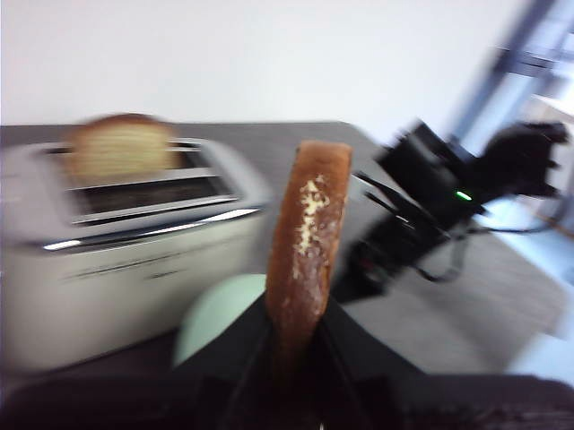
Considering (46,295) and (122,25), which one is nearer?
(46,295)

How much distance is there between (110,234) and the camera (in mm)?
335

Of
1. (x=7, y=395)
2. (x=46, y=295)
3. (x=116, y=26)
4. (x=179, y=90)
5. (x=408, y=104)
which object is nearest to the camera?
(x=46, y=295)

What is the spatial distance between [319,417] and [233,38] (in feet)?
2.816

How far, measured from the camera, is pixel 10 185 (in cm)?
34.0

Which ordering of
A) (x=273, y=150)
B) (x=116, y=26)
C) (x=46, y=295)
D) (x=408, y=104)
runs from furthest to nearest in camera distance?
(x=408, y=104), (x=273, y=150), (x=116, y=26), (x=46, y=295)

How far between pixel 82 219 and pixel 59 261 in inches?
1.48

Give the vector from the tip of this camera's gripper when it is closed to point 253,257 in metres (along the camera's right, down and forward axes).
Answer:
(-0.063, 0.039, 0.500)

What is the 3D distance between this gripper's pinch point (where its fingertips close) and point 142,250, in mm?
263

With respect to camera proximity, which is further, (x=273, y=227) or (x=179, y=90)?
(x=179, y=90)

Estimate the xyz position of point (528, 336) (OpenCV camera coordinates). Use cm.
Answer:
(39.6, 20.4, 69.1)

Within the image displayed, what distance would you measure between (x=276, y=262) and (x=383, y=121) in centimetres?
128.8

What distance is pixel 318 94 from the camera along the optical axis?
3.550ft

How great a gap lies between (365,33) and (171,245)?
87.0cm

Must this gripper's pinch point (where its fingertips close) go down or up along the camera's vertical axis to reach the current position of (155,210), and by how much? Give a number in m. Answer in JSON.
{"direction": "up", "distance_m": 0.032}

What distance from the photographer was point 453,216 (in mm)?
461

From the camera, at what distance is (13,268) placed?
310mm

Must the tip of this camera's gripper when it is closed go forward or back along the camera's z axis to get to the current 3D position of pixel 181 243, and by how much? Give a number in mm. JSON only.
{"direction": "forward", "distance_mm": 251}

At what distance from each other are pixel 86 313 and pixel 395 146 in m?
0.358

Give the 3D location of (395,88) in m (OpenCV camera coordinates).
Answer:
(0.311, -0.388, 1.242)

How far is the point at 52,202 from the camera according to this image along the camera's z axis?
1.117 feet

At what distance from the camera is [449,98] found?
1.452m

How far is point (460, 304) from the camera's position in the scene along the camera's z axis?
2.295 ft

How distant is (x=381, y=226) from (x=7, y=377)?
0.440m

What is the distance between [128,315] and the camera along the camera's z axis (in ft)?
1.341

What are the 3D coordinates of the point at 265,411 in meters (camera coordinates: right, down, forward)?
(-0.007, 0.049, 0.102)

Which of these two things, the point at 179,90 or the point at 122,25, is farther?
the point at 179,90
